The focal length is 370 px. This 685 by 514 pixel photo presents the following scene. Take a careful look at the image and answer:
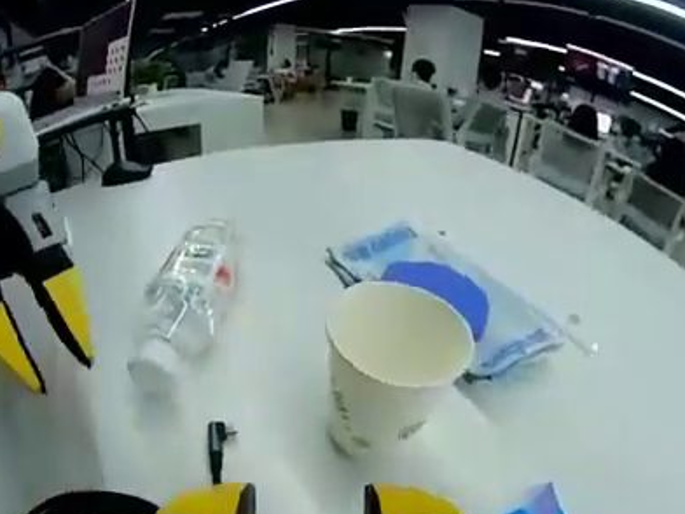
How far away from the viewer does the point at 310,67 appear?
5.357m

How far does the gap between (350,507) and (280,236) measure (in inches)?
12.39

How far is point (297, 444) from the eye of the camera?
19.6 centimetres

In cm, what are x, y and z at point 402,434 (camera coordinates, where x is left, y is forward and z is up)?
(-3.2, 17.2, -8.9)

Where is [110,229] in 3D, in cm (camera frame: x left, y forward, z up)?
(30.3, 42.5, 4.8)

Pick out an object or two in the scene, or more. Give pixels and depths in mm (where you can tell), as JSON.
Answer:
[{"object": "cup", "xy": [395, 359]}, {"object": "bottle", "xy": [187, 306], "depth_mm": 234}]

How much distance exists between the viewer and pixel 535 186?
32.53 inches

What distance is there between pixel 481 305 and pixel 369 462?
0.591ft

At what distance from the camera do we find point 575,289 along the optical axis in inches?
15.77

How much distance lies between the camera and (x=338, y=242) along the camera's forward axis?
42.5cm

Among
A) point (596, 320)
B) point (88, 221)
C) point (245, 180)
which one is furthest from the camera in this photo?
point (245, 180)

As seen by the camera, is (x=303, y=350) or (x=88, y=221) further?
(x=88, y=221)

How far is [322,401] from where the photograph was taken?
0.746 feet

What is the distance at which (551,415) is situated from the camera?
0.229 meters

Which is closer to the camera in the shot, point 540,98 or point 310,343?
point 310,343

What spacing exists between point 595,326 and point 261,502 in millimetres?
373

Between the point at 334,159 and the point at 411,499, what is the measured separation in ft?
2.386

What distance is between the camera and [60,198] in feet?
1.772
